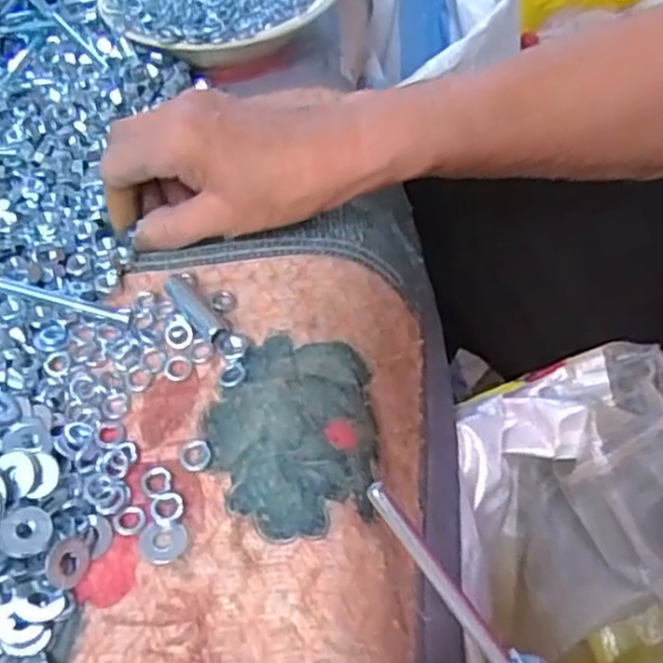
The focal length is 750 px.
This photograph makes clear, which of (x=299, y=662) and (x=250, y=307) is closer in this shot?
(x=299, y=662)

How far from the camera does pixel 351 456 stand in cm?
31.0

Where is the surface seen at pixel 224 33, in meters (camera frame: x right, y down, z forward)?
(-0.071, -0.194, 0.475)

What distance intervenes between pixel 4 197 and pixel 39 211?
2.4cm

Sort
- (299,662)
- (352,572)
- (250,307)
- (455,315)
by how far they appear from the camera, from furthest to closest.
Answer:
(455,315), (250,307), (352,572), (299,662)

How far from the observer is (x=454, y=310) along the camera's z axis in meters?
0.506

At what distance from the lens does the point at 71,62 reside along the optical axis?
1.530 feet

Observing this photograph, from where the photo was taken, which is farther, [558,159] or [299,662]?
[558,159]

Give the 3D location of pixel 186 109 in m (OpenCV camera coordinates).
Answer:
(-0.071, -0.107, 0.349)

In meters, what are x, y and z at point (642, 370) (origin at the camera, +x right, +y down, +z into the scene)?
(0.162, 0.020, 0.444)

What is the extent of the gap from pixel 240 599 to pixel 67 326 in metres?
0.163

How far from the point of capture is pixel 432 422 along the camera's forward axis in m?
0.390

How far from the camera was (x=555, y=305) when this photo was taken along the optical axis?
0.500 m

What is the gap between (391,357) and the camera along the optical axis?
1.205 ft

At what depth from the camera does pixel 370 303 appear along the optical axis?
1.223 feet

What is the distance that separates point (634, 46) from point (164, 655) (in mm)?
325

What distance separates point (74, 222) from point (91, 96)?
101mm

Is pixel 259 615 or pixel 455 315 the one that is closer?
pixel 259 615

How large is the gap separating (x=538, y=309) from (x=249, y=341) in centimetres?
22.9

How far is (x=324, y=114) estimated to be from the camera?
360 millimetres

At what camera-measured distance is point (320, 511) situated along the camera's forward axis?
288 mm

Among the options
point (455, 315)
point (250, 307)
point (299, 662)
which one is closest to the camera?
point (299, 662)

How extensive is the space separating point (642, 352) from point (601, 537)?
10.4cm
